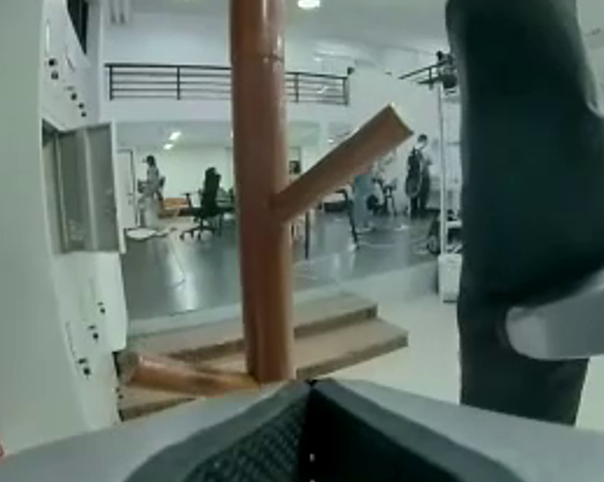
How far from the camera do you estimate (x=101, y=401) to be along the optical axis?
121.5cm

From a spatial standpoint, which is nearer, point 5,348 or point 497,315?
point 497,315

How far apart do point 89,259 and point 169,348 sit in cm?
84.0

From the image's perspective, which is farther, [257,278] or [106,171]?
[106,171]

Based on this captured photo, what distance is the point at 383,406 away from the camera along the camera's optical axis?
9.1 cm

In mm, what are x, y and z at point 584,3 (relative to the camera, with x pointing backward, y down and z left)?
(-2580, -2399, -2953)

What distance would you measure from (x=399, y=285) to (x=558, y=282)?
310.9 centimetres

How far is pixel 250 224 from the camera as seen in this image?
19.2cm

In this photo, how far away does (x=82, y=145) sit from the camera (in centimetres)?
101.9

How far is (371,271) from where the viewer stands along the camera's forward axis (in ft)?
10.539

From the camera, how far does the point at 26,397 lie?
0.859 meters

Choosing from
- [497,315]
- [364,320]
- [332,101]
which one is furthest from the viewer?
[332,101]

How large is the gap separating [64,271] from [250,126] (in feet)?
3.718

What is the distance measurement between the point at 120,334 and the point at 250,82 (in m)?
2.066

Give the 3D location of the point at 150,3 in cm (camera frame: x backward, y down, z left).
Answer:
(-589.6, -479.3, 311.1)

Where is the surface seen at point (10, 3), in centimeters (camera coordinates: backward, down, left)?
(-67.9, -64.2, 81.7)

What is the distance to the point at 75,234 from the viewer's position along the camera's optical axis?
3.552 ft

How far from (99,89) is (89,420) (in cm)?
674.5

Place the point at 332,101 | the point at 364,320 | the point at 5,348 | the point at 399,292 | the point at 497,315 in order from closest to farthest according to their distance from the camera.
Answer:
the point at 497,315 < the point at 5,348 < the point at 364,320 < the point at 399,292 < the point at 332,101

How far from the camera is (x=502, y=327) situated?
0.135 m

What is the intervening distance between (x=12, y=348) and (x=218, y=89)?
23.777 ft

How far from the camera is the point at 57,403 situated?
90.1 cm

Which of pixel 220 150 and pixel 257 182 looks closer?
pixel 257 182
